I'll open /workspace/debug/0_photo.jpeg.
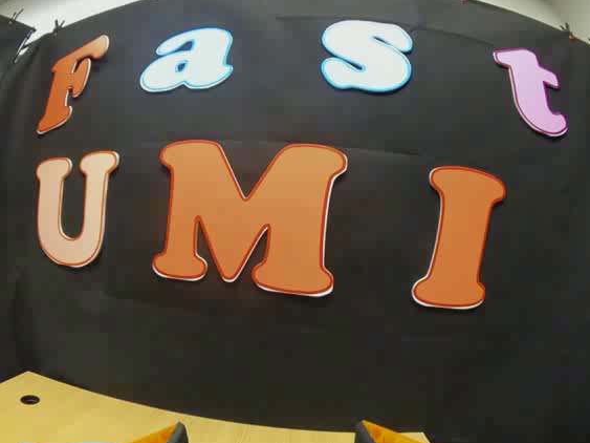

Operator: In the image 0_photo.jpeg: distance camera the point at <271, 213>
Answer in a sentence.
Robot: Along the camera's viewing axis, the point at <271, 213> is 617 mm out.
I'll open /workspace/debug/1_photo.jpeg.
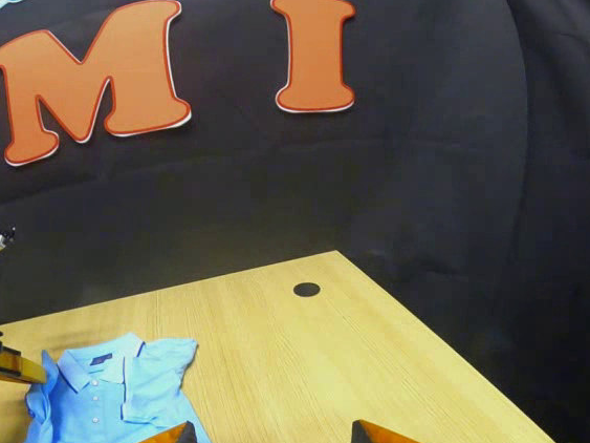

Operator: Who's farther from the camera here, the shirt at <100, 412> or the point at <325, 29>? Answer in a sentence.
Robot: Of the shirt at <100, 412> and the point at <325, 29>, the one with the larger depth is the point at <325, 29>.
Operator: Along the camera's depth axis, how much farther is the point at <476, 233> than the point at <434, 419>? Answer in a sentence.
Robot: From the camera, the point at <476, 233> is more distant than the point at <434, 419> by 378 mm.
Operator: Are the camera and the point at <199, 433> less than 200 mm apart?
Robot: No
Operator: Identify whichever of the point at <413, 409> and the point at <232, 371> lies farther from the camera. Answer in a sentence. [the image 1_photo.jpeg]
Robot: Of the point at <413, 409> and the point at <232, 371>, the more remote from the camera is the point at <232, 371>.
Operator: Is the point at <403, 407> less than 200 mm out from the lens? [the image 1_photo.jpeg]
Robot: No
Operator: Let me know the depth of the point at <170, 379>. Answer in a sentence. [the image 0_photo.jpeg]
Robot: Measured from the camera, the point at <170, 379> is 612 mm away.
